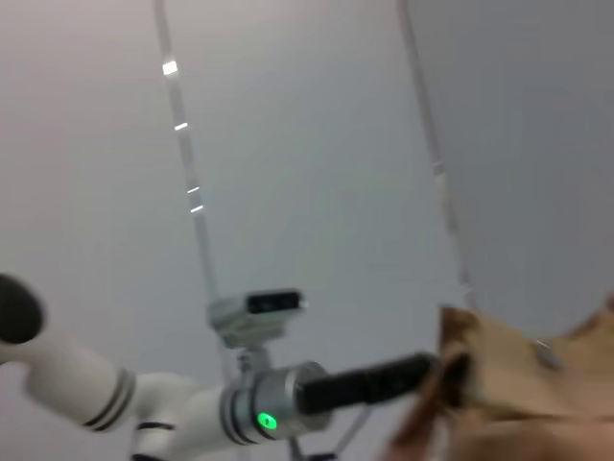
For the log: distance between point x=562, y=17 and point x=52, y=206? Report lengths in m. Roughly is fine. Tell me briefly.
Estimated: 0.76 meters.

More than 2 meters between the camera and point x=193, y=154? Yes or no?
No.

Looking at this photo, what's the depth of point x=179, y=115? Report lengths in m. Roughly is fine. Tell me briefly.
Roughly 0.93 meters from the viewpoint.

